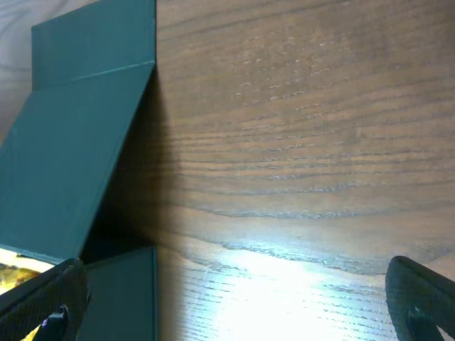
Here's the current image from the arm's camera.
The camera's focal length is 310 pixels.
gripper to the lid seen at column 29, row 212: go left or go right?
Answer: Left.
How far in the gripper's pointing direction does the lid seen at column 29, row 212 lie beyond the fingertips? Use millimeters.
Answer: Around 147 mm.
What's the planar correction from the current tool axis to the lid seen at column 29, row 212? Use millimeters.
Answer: Left 173 mm, down 70 mm.
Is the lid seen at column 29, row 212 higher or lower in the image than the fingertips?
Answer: Higher.
